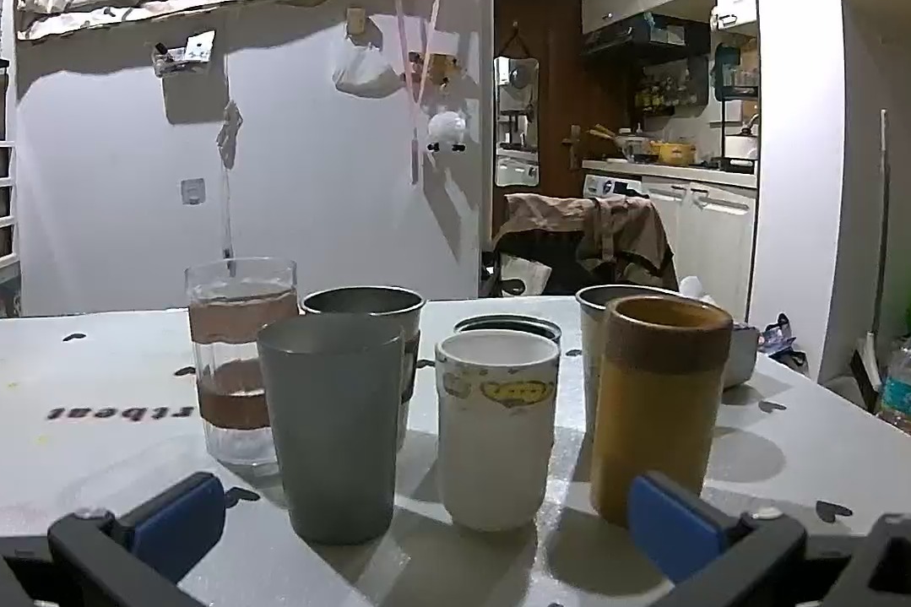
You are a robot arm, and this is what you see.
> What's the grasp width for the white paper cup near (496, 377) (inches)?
approximately 2.3 in
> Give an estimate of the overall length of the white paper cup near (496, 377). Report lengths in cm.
approximately 11.1 cm
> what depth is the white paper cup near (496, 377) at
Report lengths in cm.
approximately 29.8 cm
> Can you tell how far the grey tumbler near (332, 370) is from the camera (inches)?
approximately 11.5 in
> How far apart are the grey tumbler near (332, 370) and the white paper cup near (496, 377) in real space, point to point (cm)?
approximately 7.7 cm
